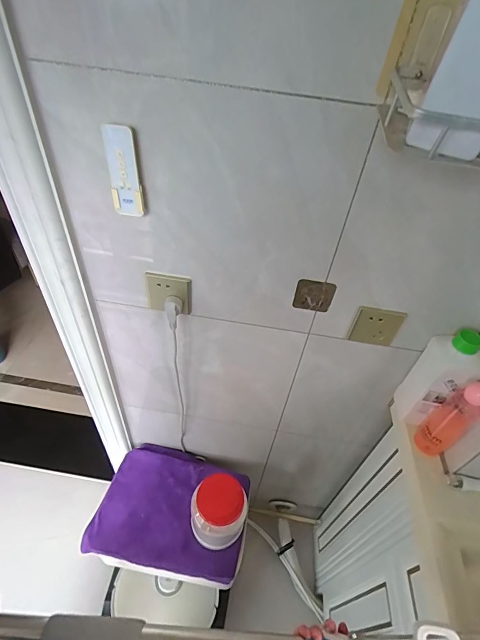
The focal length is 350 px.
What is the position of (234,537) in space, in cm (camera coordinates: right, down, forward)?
(-1.4, 60.0, 95.5)

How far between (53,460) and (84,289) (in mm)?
1196

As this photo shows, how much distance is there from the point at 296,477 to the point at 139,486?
23.02 inches

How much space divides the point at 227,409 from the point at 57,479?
102.8 cm

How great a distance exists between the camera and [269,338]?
0.732 m

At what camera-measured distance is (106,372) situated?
3.150 feet

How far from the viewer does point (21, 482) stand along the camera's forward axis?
4.878 feet

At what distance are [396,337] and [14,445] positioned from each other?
1.729 meters

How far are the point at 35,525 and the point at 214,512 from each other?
0.970m

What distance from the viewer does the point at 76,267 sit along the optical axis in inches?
25.90

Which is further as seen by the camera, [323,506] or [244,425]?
[323,506]

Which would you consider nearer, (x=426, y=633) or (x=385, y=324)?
(x=426, y=633)

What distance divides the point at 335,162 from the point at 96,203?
0.369 m

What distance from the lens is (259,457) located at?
1.111m

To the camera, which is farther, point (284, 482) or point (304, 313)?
point (284, 482)

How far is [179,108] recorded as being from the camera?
1.481 feet

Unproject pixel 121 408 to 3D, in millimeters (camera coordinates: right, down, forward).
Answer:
(-359, 270, 1053)

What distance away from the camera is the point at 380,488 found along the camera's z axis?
2.841ft

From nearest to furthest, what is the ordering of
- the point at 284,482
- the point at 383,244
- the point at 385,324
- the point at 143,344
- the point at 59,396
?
1. the point at 383,244
2. the point at 385,324
3. the point at 143,344
4. the point at 284,482
5. the point at 59,396

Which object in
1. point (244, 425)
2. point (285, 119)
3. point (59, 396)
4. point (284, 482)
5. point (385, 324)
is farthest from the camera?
point (59, 396)

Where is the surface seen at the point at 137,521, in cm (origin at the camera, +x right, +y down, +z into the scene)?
(-29.0, 57.3, 98.2)

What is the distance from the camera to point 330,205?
509 millimetres

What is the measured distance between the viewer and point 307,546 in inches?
50.89
